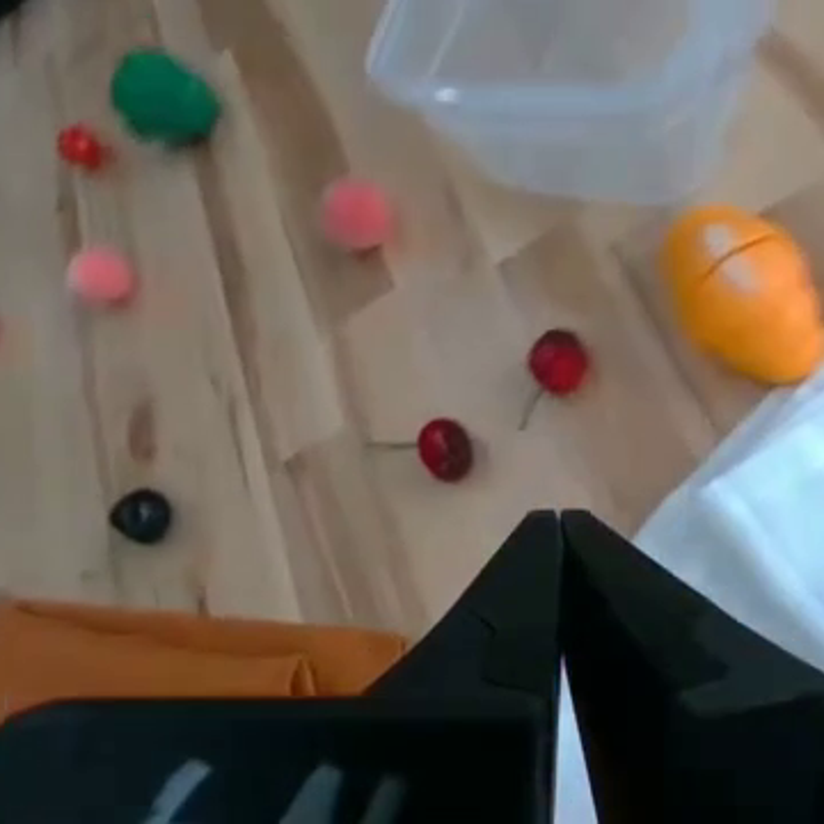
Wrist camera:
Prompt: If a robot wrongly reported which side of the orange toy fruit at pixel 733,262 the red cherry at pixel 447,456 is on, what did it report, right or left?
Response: Right.

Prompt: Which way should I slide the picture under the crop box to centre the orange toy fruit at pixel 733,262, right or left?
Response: Left.

